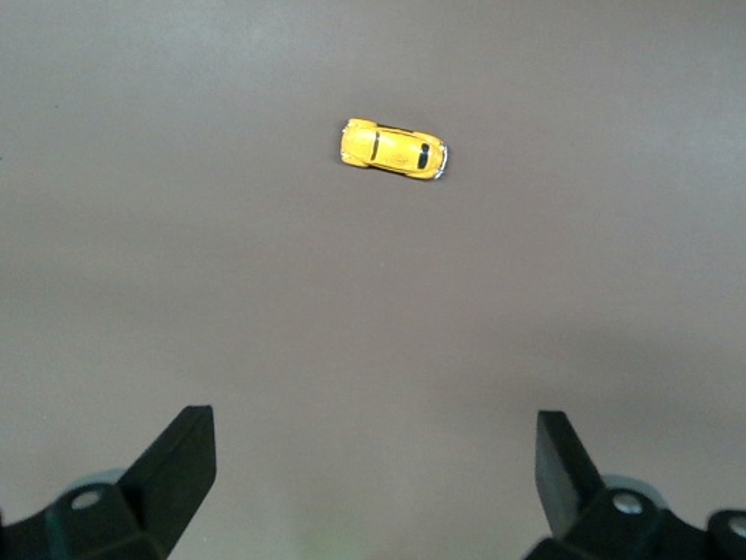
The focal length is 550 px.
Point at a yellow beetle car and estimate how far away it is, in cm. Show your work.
Pixel: (370, 145)
Edges: (342, 139), (445, 160)
Size in the image = √((445 - 342)² + (160 - 139)²) = 105 px
Actual size ≈ 10.7 cm
Depth = focal length × actual size / size in the image = 550 × 10.7 / 105 = 56.0 cm
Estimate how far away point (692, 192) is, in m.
0.588
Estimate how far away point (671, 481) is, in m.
0.627
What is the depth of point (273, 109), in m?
0.590
